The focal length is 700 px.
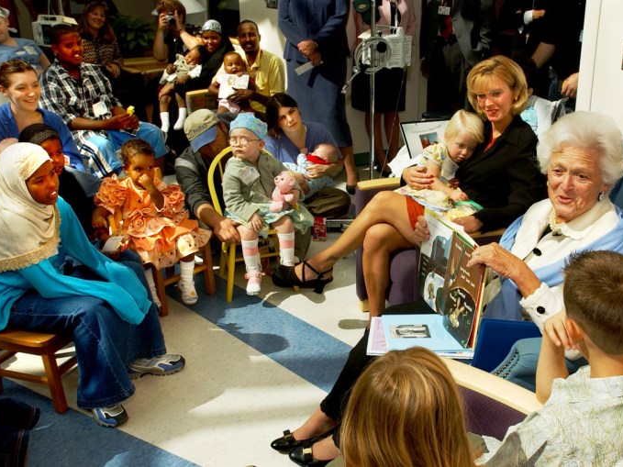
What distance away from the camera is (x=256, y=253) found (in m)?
3.95

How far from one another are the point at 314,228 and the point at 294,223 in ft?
2.14

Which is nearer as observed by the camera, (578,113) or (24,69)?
(578,113)

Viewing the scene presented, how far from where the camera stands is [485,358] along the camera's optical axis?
2.31m

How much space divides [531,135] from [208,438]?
198 centimetres

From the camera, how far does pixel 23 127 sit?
4.05m

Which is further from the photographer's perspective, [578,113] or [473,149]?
[473,149]

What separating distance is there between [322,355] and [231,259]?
2.90ft

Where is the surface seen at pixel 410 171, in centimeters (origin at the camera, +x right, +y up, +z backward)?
(49, 31, -350)

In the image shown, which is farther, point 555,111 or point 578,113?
point 555,111

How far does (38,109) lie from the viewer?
412cm

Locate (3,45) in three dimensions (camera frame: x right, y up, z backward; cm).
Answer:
(-237, 145, -543)

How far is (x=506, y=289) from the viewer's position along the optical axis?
8.50 ft

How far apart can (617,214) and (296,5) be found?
3.59 meters

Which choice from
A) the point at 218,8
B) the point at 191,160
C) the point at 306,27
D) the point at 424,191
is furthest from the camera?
the point at 218,8

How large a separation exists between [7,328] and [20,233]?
439mm

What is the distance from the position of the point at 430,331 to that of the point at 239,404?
3.25 feet

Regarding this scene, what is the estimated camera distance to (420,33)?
244 inches

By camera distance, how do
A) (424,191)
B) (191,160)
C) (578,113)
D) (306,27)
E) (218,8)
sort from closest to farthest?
(578,113) < (424,191) < (191,160) < (306,27) < (218,8)

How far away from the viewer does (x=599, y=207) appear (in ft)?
8.38

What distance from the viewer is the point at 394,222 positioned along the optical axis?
3381 mm

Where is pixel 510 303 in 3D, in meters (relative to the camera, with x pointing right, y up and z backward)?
(0.73, -0.26, -2.57)

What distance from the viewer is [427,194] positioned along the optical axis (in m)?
3.36
